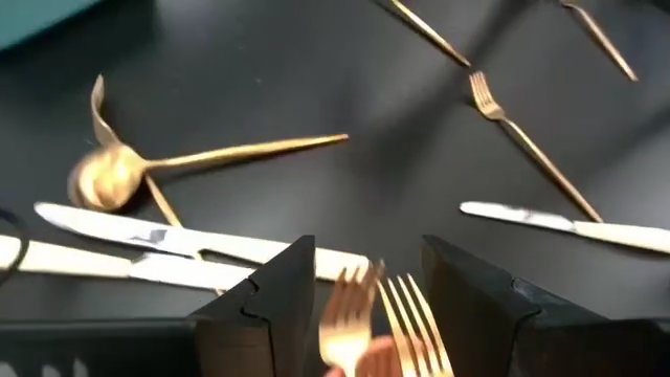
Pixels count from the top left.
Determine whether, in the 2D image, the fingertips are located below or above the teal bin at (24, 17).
below

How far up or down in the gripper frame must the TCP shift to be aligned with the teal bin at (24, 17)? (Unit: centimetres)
9 cm up

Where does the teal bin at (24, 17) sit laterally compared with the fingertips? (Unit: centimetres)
25 cm to the left

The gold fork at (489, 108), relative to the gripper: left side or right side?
right

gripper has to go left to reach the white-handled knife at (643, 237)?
no

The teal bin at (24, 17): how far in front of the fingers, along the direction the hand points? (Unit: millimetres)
195 mm

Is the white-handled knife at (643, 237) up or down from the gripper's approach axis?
down

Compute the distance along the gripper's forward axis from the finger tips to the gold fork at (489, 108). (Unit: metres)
0.26 m

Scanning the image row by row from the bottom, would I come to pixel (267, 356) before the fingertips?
yes

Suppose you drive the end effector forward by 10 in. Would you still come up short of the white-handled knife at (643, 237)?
no

